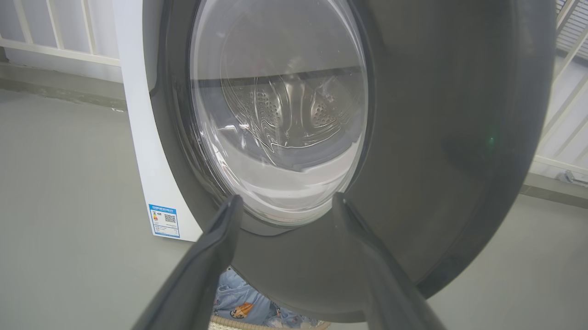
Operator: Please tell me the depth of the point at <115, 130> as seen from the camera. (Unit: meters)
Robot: 0.991 m
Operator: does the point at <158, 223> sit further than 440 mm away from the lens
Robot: yes
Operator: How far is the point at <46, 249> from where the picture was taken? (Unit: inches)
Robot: 19.8 in
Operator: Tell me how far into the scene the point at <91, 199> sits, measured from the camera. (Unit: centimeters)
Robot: 65.4 cm
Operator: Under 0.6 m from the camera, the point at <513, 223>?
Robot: no
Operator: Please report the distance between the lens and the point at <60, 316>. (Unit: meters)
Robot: 0.405 m
